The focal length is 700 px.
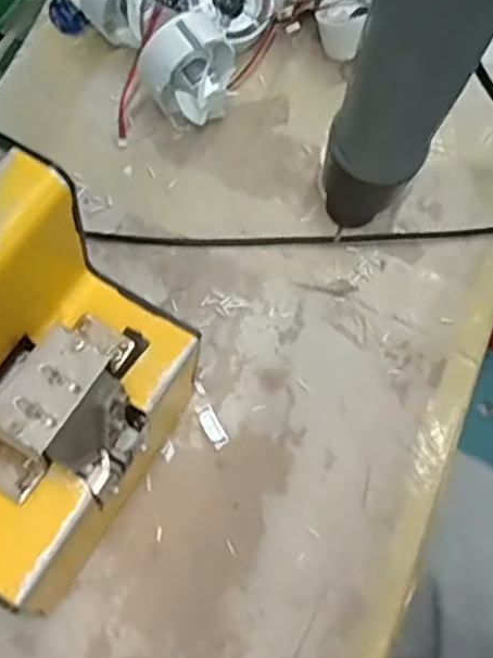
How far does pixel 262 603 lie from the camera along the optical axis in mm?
317

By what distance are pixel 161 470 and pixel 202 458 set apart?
21 millimetres

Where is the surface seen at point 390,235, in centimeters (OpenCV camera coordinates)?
(8.2, -5.4, 40.6)

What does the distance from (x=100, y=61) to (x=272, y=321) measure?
0.207m

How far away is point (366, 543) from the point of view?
13.06 inches

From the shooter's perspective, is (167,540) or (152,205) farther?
(152,205)

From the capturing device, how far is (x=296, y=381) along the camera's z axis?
0.364 m

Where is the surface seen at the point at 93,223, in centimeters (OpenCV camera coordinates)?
(-8.7, -6.0, 39.5)

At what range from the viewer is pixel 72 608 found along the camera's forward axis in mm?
309

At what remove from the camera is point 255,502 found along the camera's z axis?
13.27 inches

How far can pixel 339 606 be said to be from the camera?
0.319 meters

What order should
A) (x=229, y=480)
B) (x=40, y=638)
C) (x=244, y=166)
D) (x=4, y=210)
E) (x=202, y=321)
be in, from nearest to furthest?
(x=4, y=210), (x=40, y=638), (x=229, y=480), (x=202, y=321), (x=244, y=166)

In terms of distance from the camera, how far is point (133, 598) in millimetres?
313

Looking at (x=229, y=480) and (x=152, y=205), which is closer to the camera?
(x=229, y=480)

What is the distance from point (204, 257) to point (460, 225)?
0.487 ft

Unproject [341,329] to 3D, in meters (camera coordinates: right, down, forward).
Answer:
(0.051, 0.000, 0.380)

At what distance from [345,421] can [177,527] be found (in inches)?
3.92

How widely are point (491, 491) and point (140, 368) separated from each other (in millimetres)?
275

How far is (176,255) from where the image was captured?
392 millimetres

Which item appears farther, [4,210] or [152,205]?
[152,205]

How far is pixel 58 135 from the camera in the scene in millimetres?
414

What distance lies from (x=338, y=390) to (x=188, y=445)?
0.272 ft

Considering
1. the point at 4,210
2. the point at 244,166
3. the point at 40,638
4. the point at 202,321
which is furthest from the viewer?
the point at 244,166
